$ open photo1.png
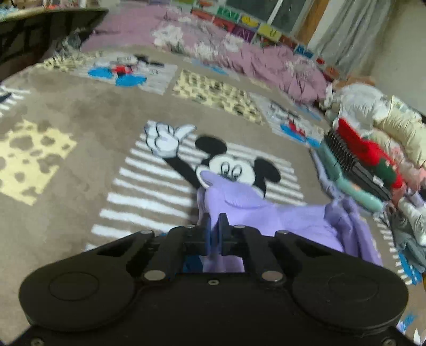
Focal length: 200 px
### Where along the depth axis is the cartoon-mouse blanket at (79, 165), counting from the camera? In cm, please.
21.2

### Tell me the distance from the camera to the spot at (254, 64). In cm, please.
111.3

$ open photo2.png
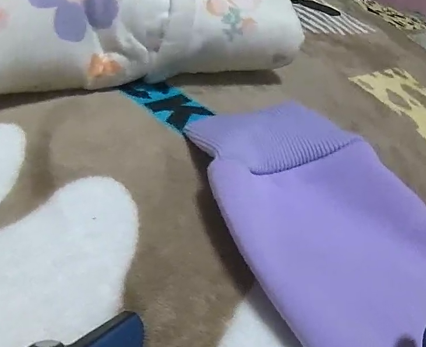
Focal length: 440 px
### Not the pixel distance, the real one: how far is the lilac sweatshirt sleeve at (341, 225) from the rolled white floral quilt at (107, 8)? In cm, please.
16.2

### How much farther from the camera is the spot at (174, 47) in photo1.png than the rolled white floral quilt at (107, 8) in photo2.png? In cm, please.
73.5

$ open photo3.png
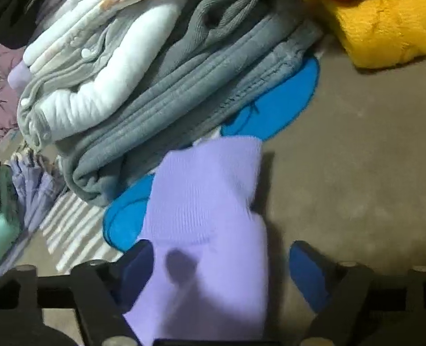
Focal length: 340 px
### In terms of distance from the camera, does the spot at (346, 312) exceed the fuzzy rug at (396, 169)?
No

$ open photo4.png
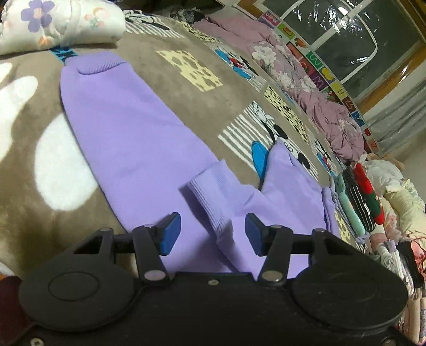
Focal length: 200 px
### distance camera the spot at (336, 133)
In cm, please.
135.8

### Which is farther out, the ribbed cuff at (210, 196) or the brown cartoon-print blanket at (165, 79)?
brown cartoon-print blanket

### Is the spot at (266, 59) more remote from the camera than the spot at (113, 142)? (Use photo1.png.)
Yes

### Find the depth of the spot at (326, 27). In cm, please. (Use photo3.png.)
25.2

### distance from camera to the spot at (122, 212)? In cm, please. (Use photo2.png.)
17.3

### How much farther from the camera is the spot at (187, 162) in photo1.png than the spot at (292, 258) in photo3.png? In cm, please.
17.1

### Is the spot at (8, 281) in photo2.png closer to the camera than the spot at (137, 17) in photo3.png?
Yes

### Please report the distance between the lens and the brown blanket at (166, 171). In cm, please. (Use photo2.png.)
20.0

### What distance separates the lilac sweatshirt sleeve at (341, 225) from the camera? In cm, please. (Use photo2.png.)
19.1

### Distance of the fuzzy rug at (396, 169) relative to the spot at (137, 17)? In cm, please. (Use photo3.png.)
21.0

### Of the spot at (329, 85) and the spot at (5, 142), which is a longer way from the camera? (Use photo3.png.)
spot at (5, 142)

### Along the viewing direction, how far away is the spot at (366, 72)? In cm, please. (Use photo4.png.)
128.2

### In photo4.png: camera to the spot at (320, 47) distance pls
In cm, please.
133.5

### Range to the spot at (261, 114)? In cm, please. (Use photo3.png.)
23.5

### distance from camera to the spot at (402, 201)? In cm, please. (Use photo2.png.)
19.9

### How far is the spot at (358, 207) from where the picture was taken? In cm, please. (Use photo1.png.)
39.9

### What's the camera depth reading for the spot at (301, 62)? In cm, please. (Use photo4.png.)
145.2

